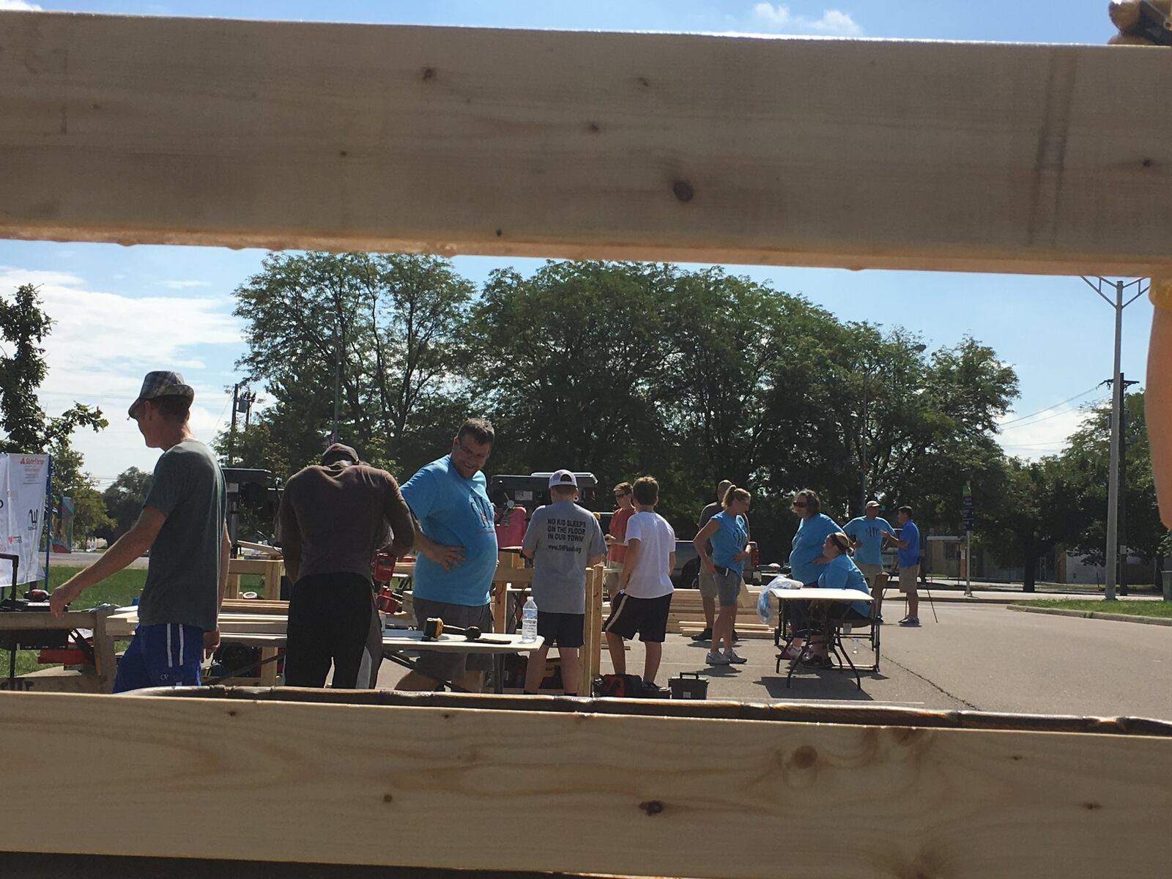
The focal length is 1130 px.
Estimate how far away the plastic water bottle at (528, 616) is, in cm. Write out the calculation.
Edge pixels: (529, 596), (529, 642)
Real size ~ 26.2 cm
Size in the image = 642 - 596 = 46 px
Depth = focal length * real size / size in the image = 1130 * 26.2 / 46 = 643.6 cm
